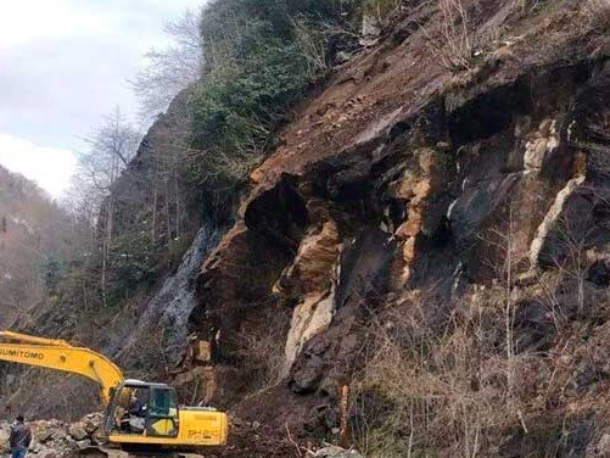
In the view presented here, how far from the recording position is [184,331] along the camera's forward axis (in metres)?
31.1

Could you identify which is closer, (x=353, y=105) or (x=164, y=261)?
(x=353, y=105)

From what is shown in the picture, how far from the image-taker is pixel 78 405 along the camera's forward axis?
38.8 metres

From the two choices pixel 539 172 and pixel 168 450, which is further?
pixel 168 450

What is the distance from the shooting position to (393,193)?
2224cm

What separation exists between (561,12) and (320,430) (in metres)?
10.9

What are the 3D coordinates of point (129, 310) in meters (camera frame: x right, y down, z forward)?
(-7.60, 3.52, 41.06)

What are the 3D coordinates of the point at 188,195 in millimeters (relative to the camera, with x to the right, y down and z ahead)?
(-4901, -1427, 39385)

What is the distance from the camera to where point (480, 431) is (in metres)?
15.2

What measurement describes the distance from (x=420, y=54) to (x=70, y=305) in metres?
28.1

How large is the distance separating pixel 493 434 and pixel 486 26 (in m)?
12.2

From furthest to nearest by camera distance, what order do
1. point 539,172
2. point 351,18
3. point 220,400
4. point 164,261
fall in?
point 164,261, point 351,18, point 220,400, point 539,172

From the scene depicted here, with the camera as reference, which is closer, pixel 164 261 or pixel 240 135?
pixel 240 135

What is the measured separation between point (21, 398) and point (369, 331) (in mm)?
32953

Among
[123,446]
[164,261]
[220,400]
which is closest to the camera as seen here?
[123,446]

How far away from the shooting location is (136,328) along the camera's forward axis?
37467mm

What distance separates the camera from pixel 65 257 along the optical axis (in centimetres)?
5603

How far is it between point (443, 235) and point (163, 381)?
1383 cm

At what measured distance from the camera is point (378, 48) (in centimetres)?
3040

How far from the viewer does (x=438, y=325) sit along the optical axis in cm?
1861

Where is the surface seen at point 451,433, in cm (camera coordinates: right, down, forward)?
(257, 358, 1608)

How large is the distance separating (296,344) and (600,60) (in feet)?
36.9

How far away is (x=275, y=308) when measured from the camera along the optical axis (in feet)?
87.1
